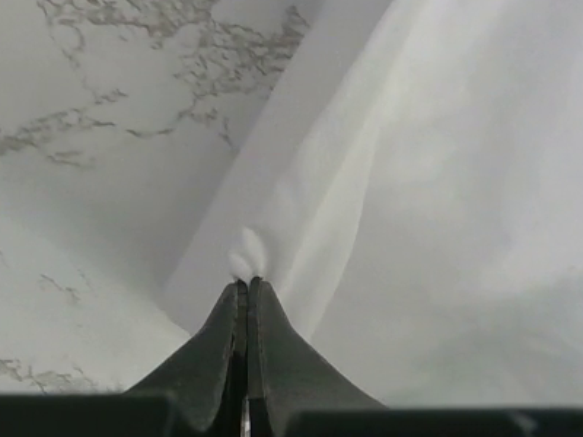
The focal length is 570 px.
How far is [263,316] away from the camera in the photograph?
0.113m

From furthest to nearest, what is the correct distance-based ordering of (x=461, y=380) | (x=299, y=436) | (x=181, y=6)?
(x=461, y=380), (x=181, y=6), (x=299, y=436)

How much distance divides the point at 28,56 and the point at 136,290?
0.098 meters

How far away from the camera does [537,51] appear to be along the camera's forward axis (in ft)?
0.691

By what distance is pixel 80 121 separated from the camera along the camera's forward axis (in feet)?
0.686

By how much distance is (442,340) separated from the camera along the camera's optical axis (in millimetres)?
239

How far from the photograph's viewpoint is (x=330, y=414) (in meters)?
0.033

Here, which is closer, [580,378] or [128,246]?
[128,246]

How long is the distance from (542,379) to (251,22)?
0.188m

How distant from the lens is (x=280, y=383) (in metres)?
0.082

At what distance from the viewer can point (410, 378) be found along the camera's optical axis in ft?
0.796

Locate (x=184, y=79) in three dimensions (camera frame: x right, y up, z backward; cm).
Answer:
(-3.9, 5.1, -20.8)

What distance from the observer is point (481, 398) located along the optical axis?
248mm

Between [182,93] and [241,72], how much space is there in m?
0.023

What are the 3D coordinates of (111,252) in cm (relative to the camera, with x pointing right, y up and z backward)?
(-7.1, -1.4, -22.2)

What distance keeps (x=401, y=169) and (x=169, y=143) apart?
8.9 centimetres

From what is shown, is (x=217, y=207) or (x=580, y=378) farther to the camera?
(x=580, y=378)

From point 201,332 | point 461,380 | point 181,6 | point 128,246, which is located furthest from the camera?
point 461,380

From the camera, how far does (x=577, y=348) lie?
243 mm

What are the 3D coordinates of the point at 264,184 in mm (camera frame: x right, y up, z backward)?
(-11, 13, -219)

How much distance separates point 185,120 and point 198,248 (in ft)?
0.164

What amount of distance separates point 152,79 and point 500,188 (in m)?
0.137

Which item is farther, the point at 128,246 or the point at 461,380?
the point at 461,380
